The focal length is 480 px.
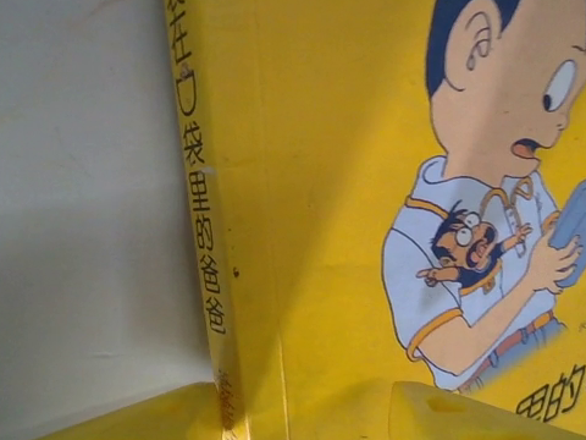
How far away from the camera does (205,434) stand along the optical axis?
0.268 ft

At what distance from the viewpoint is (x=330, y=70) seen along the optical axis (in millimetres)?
75

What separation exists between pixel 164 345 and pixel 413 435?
0.152 feet

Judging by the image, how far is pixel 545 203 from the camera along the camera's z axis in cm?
10.7

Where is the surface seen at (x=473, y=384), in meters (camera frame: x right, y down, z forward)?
(0.043, 0.039, 0.112)

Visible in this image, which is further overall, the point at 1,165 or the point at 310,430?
the point at 310,430

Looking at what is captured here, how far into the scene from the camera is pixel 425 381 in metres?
0.10

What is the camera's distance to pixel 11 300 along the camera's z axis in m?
0.07

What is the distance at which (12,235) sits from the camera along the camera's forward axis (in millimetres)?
72

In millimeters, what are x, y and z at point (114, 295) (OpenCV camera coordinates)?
(-31, 13, 82)

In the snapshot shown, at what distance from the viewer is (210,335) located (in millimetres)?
86

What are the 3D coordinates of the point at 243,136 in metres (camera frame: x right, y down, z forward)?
(-0.007, -0.012, 0.071)

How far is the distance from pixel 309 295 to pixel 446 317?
0.04 meters

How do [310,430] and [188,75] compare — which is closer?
[188,75]

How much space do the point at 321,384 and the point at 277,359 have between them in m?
0.01

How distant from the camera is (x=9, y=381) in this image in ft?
0.26

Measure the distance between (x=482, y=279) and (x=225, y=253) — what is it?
0.197ft

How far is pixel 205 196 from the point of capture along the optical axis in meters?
0.07

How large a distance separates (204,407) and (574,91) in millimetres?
98

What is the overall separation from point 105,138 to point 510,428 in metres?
0.07
